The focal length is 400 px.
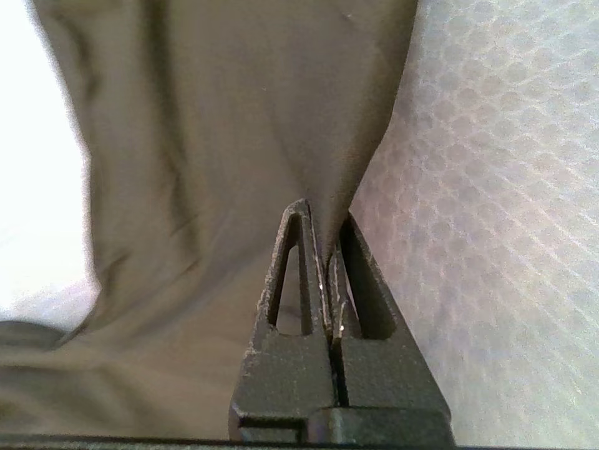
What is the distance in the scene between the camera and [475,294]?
5.69 inches

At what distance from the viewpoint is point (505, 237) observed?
0.140 m

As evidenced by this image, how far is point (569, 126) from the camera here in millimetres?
130

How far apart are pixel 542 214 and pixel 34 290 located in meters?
0.250

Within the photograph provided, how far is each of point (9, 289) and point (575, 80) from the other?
0.290m

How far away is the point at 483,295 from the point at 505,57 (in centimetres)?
8.2

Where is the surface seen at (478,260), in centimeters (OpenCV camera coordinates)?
(6.2, 1.3, 14.4)

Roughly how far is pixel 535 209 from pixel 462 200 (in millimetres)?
23

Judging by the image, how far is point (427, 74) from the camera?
5.90 inches

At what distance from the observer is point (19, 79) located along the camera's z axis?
21.7cm

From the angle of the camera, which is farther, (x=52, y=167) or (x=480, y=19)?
(x=52, y=167)

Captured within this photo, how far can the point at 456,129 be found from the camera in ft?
0.477

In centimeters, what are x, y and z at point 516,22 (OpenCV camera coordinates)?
(7.2, -6.7, 13.6)

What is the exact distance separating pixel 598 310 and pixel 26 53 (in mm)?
286

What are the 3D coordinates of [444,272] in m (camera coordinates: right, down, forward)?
(0.052, 0.017, 0.148)

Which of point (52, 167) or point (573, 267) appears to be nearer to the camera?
point (573, 267)

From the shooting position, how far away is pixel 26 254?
0.223m

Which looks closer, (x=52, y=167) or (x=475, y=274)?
(x=475, y=274)

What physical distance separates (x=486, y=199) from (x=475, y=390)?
0.068 metres

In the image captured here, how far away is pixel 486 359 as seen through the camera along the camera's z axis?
0.471ft

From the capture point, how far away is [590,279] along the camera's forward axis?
0.131 metres
